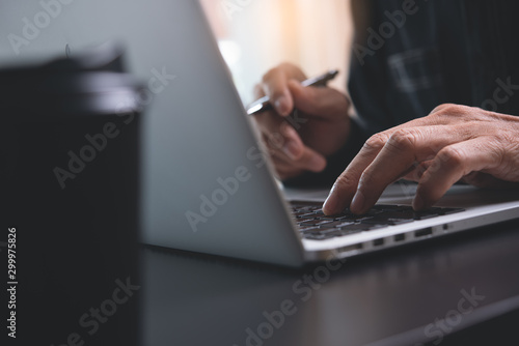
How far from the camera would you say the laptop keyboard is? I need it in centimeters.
53.4
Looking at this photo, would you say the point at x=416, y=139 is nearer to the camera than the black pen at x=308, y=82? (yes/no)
Yes.
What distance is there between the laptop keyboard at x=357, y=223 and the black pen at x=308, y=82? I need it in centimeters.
36.8
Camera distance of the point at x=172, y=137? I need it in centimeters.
50.6
